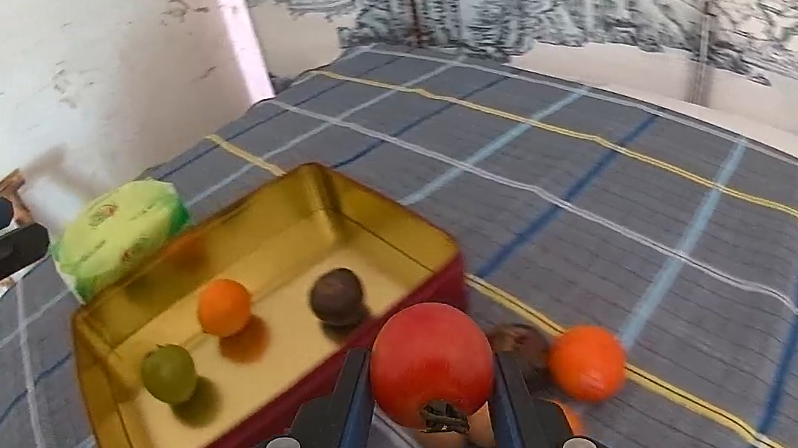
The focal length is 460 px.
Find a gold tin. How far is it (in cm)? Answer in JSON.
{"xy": [308, 193], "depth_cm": 37.1}
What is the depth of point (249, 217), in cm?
34.1
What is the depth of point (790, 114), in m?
0.479
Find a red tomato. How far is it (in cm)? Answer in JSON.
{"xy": [430, 363], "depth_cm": 10.3}
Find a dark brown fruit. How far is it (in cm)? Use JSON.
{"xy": [336, 295], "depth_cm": 27.7}
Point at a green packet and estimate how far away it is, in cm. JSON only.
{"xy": [120, 229], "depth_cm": 34.0}
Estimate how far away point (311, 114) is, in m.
0.564
